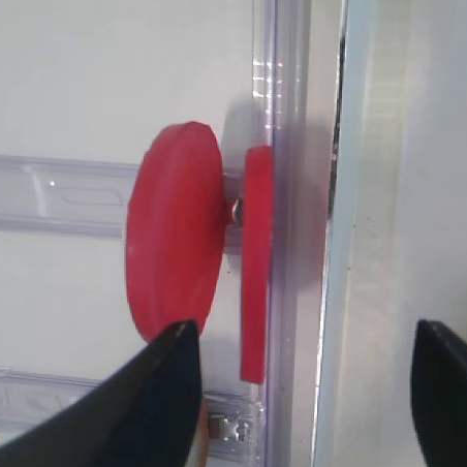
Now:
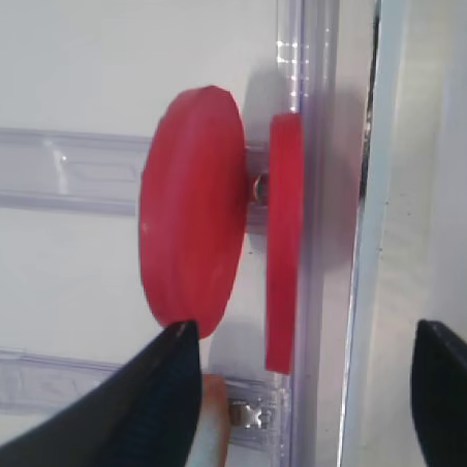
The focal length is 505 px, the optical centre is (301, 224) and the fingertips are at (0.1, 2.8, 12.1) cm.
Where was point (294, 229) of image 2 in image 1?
[267, 248]
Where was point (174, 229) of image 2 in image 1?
[157, 252]
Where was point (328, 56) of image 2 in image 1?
[299, 90]
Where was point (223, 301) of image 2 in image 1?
[202, 317]
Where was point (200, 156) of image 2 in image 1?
[182, 186]
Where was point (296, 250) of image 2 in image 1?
[269, 268]
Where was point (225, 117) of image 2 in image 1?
[205, 149]
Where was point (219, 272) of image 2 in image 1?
[199, 290]
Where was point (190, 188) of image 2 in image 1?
[173, 215]
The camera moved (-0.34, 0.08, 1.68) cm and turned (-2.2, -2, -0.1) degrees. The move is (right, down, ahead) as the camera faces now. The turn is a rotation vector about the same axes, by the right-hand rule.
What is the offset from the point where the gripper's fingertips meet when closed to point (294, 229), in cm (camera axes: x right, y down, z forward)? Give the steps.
In image 1: (267, 248)
Lens distortion: small
Corrected for the turn = (267, 248) rotated by (2.2, 2, 0.1) degrees = (285, 229)
Shift in x = 285 - 294 = -9 px, too small to triangulate
Estimated depth ~ 12.6 cm
Right of the camera = (x - centre x) * depth / focal length = (294 - 301) * 12.6 / 505 = -0.2 cm
Down from the camera = (y - centre y) * depth / focal length = (229 - 224) * 12.6 / 505 = 0.1 cm
Offset = (right, down, depth) - fingertips = (-0.2, 0.1, 12.6) - (0.1, 2.8, 12.1) = (-0.3, -2.7, 0.5) cm
Between the fingers? no
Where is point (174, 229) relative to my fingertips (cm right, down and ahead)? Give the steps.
In image 1: (157, 252)
Lens distortion: small
Corrected for the turn = (157, 252) rotated by (2.2, 2, 0.1) degrees = (176, 232)
Shift in y = 232 - 229 = 3 px, too small to triangulate
Estimated depth ~ 12.7 cm
Right of the camera = (x - centre x) * depth / focal length = (174 - 301) * 12.7 / 505 = -3.2 cm
Down from the camera = (y - centre y) * depth / focal length = (229 - 224) * 12.7 / 505 = 0.1 cm
Offset = (right, down, depth) - fingertips = (-3.2, 0.1, 12.7) - (0.1, 2.8, 12.1) = (-3.3, -2.7, 0.6) cm
Between the fingers? no
